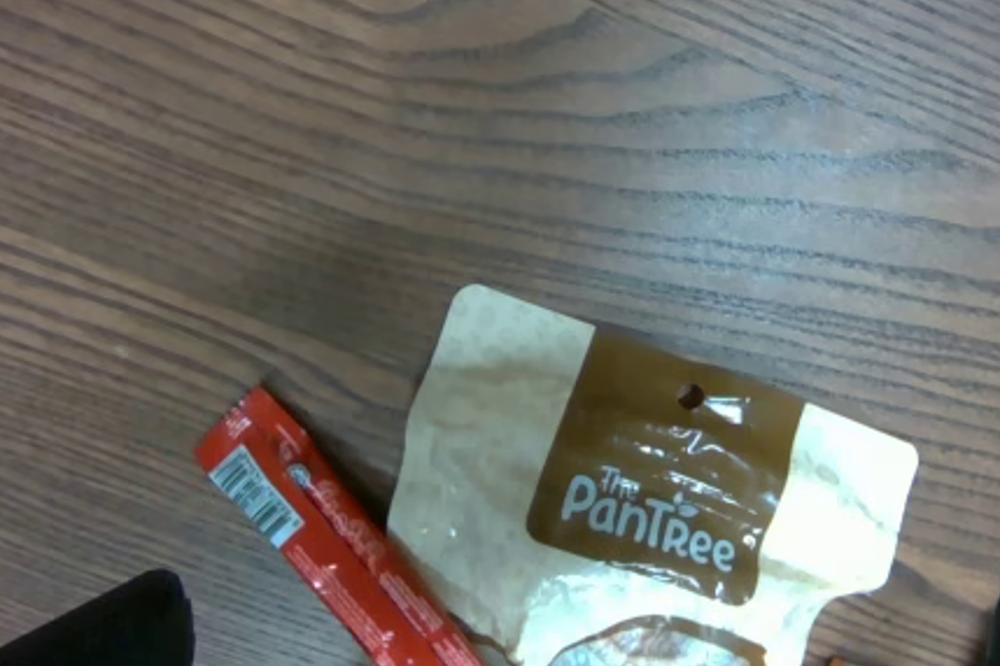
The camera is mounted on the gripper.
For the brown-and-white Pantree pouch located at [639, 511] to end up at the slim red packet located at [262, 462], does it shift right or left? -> left
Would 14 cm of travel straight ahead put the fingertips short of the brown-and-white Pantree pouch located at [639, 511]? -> no
